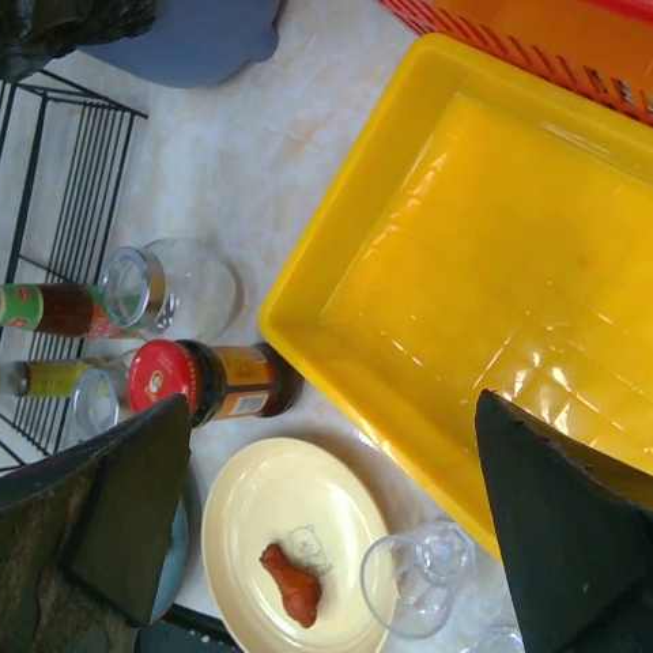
How far should the end effector advance along its axis to be level with the bottle at (x=63, y=309)? Moving straight along its axis, the tool tip reaches the level of the bottle at (x=63, y=309) after 24.5 centimetres.
Does the red-lidded jar lie on the left-hand or right-hand side of the gripper? With respect to the fingers, the red-lidded jar is located on the left.
left or right to line up w/ the bottle at (x=63, y=309)? Relative to the end effector, the bottle at (x=63, y=309) falls on the left.
I want to know the distance between the gripper fingertips and the yellow tray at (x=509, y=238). Measured at the fingertips, my distance to the yellow tray is 27.2 centimetres.
Ignoring left-right and up-down, how far ahead of the fingers along the tool axis is the red-lidded jar? Depth-wise, along the approach, the red-lidded jar lies in front of the fingers by 14.1 centimetres.
